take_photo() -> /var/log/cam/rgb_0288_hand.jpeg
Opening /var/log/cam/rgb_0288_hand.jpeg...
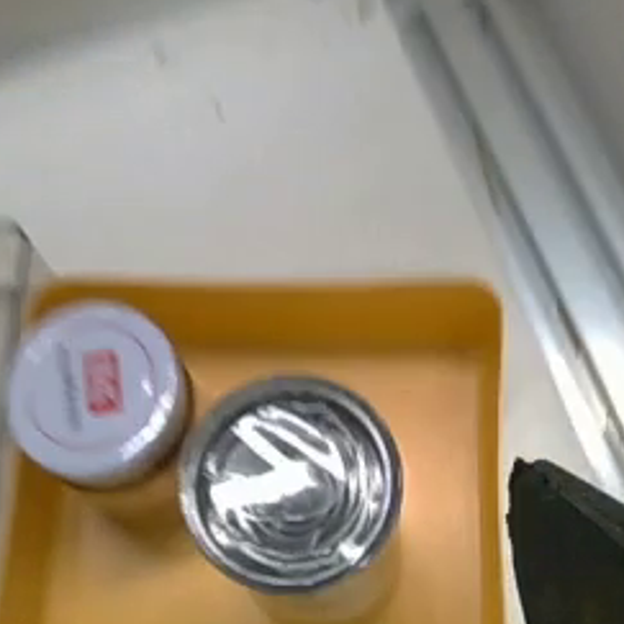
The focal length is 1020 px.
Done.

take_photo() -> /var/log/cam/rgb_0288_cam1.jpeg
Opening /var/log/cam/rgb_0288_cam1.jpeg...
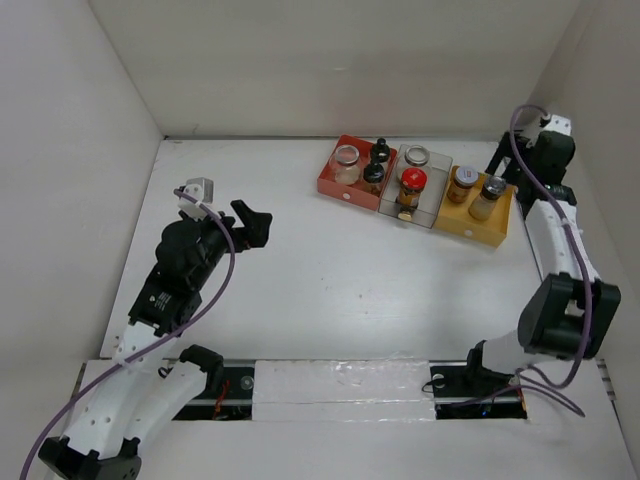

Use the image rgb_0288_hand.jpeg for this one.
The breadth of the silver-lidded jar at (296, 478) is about 6.3 cm.
